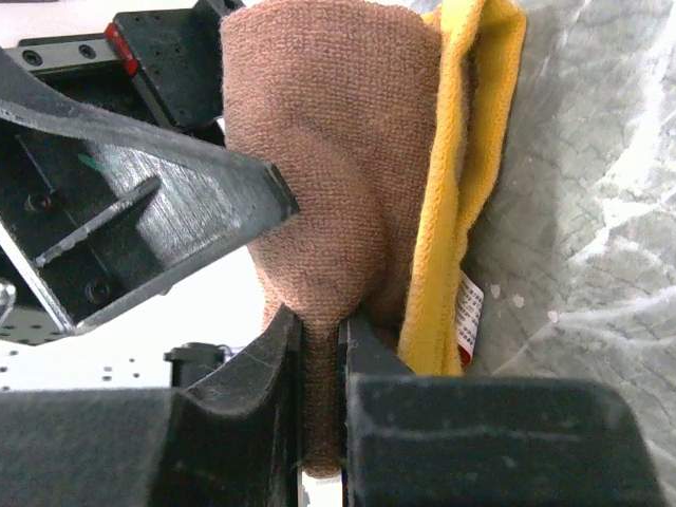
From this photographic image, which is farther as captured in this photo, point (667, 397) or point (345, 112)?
point (345, 112)

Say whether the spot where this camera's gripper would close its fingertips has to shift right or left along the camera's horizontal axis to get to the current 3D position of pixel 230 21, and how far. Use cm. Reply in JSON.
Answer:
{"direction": "left", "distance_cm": 2.6}

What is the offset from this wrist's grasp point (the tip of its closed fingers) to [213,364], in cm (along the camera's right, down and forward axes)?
(-15.0, 11.9, 41.6)

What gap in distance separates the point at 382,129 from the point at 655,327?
75 mm

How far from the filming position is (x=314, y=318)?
116 millimetres

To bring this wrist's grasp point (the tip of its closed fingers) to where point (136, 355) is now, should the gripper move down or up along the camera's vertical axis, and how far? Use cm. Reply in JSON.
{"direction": "down", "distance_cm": 9.7}

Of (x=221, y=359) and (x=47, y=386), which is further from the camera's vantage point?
(x=221, y=359)

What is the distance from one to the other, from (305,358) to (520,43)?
3.69 inches

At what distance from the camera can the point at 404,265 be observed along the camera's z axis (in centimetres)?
12.8

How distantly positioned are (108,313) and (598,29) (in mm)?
139

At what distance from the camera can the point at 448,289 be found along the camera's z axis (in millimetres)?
119

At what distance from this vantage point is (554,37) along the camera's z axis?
104 millimetres

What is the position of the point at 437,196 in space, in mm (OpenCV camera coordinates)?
(24, -14, 111)

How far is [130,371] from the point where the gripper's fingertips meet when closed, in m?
0.443

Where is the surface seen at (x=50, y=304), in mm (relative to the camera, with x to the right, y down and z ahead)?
(-82, 15, 132)

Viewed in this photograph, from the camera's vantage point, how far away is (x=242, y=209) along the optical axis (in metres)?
0.103

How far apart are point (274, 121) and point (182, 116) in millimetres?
87

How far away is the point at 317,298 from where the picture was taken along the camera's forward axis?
0.385 feet

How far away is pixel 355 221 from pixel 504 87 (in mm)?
52

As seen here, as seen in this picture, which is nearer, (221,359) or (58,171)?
(58,171)

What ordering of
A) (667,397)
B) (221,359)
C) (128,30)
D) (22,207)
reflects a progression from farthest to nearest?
(221,359)
(128,30)
(22,207)
(667,397)

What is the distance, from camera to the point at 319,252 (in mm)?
116

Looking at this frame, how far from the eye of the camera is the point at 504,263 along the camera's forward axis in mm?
125

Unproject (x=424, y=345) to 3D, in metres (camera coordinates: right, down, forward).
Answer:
(0.022, 0.023, 0.115)

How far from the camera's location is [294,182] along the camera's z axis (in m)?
0.116

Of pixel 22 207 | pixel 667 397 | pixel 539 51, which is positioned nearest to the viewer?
pixel 667 397

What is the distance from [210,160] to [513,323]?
87mm
